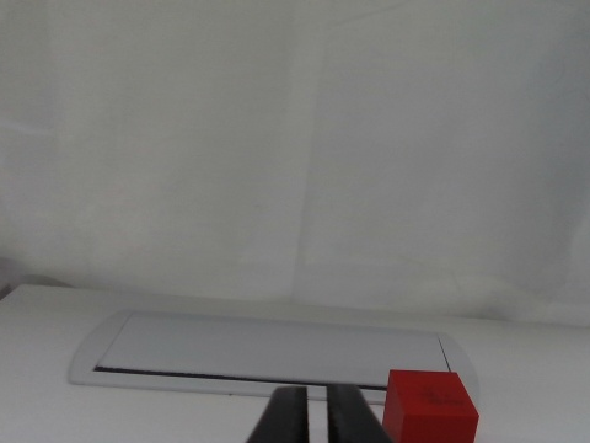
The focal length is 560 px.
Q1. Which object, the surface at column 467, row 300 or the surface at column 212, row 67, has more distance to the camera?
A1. The surface at column 467, row 300.

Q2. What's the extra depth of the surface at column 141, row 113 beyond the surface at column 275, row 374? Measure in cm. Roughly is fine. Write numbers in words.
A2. Seven centimetres.

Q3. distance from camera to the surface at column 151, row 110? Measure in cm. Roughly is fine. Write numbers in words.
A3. Fifty-one centimetres.

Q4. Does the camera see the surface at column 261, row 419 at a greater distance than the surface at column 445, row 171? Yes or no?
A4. No.

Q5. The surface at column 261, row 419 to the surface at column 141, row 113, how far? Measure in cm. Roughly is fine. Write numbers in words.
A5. Forty-six centimetres.

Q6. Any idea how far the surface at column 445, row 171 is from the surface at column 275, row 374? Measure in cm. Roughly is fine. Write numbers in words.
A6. Twenty-four centimetres.

